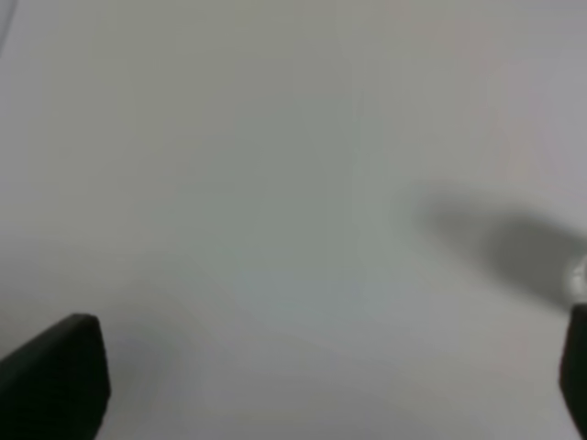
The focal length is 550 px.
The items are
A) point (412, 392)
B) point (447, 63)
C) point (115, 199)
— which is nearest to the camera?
point (412, 392)

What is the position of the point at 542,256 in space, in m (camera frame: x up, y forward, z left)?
(-0.019, 0.331, -0.144)

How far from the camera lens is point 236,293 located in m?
0.314

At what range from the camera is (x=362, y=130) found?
38.5 centimetres

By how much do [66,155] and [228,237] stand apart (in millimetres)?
127

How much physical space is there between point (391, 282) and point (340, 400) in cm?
7.4

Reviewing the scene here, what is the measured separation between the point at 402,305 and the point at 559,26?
0.955ft

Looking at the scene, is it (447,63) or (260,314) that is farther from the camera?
(447,63)

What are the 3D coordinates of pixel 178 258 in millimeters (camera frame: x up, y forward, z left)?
(-20, 326, 71)

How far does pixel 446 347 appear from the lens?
0.298 meters

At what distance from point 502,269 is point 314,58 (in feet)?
0.694

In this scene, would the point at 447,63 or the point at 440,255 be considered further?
the point at 447,63

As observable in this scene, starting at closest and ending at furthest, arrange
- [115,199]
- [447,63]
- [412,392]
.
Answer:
[412,392], [115,199], [447,63]

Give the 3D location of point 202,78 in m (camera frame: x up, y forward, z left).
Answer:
(0.107, 0.412, 0.071)

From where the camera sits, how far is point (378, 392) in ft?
0.934

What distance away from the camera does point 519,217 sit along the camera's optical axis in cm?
34.6

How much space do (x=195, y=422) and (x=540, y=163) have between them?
10.60 inches

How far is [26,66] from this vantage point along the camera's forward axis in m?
0.415

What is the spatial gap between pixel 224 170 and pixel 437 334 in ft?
0.548

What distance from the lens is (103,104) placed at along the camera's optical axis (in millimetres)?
395

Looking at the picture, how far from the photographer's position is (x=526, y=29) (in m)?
0.449

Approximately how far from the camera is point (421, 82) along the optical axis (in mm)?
412
